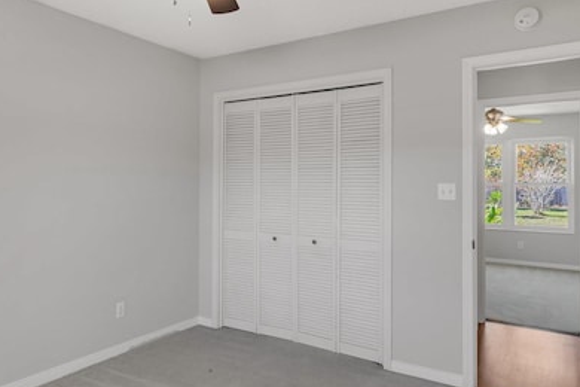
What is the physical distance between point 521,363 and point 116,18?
374cm

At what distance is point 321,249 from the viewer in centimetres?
363

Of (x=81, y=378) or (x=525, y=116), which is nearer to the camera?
(x=81, y=378)

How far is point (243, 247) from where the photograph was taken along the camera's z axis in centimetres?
403

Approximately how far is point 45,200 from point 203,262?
1599 mm

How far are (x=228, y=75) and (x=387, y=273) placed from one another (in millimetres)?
2146

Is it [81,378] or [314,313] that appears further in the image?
[314,313]

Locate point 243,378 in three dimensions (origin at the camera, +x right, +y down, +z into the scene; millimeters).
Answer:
(-309, 1203, 3046)

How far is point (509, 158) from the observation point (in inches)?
297

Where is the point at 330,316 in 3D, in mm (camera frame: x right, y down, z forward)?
(311, 940, 3598)

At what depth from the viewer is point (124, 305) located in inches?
137

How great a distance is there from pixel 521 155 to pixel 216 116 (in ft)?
18.3

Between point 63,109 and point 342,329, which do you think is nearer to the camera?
point 63,109

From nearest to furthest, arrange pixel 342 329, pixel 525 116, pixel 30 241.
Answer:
1. pixel 30 241
2. pixel 342 329
3. pixel 525 116

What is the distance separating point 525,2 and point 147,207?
2.98 meters

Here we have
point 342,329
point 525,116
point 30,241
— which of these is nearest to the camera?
point 30,241

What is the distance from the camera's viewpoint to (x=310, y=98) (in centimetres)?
362

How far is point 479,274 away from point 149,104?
3229 mm

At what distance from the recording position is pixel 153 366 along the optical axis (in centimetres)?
321

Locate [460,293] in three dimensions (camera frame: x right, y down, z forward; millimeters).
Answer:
(1079, 633, 2986)

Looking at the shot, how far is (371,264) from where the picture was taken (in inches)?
134

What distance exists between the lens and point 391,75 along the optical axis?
3199 mm

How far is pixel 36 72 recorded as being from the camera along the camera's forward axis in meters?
2.84
